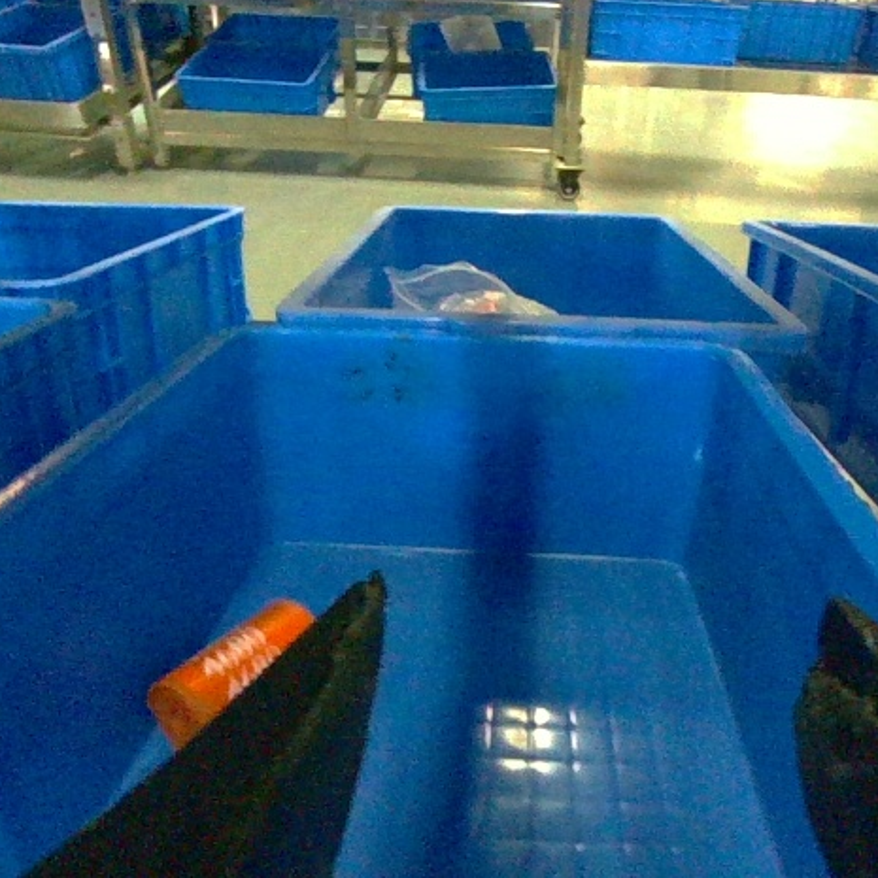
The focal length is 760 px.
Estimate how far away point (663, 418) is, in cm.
48.1
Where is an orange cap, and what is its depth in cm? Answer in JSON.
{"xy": [189, 697], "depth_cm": 33.5}
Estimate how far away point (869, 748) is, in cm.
8.1
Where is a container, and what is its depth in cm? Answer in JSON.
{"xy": [612, 539], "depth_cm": 51.8}
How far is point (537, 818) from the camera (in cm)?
34.6
